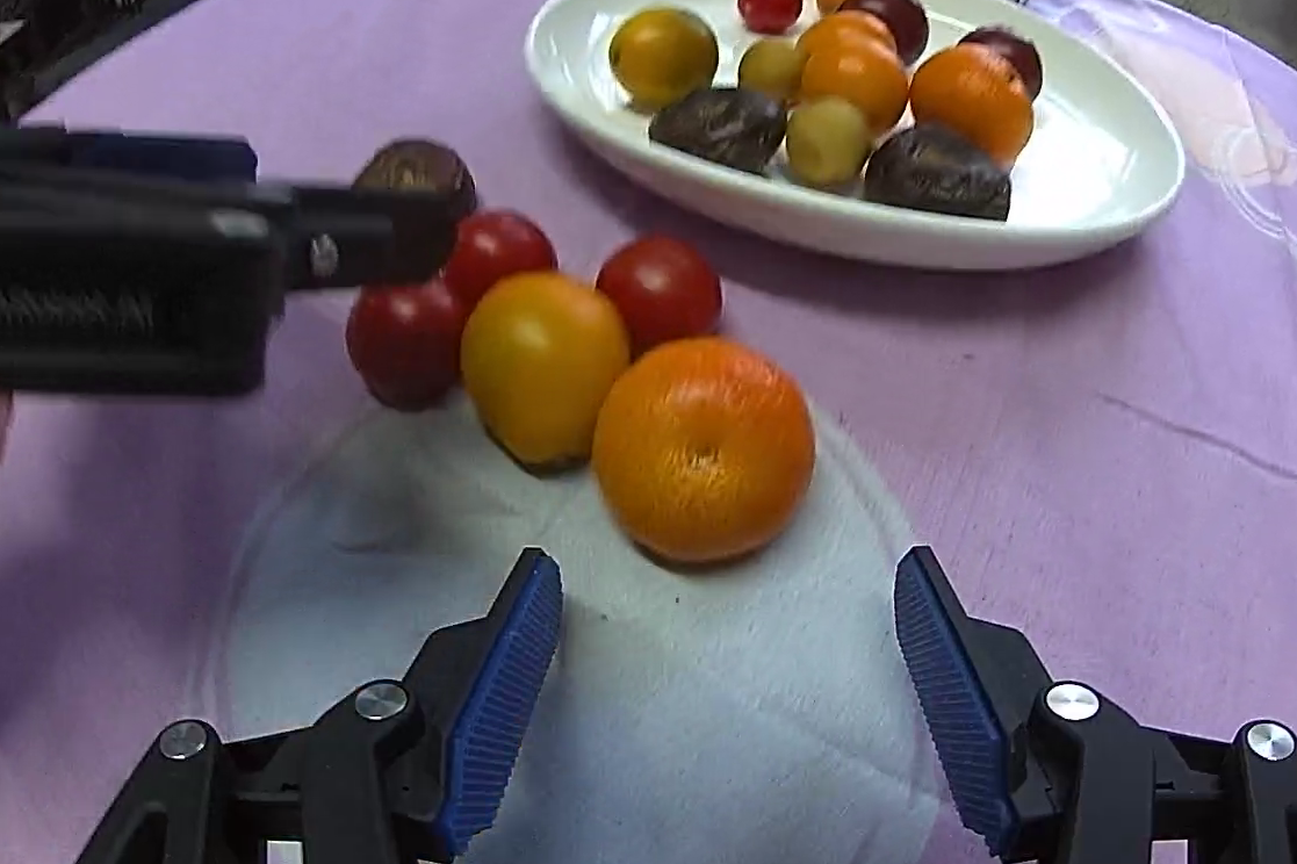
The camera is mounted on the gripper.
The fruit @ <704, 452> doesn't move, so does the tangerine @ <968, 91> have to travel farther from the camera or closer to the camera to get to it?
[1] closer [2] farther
[1] closer
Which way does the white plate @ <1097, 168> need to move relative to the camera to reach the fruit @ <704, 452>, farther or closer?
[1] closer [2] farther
[1] closer
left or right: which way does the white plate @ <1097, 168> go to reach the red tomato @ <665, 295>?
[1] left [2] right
[1] left
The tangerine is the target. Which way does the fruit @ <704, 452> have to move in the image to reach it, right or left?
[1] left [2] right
[2] right
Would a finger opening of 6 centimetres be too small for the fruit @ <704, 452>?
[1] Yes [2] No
[2] No
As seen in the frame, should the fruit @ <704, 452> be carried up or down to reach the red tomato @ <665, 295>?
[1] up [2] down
[1] up
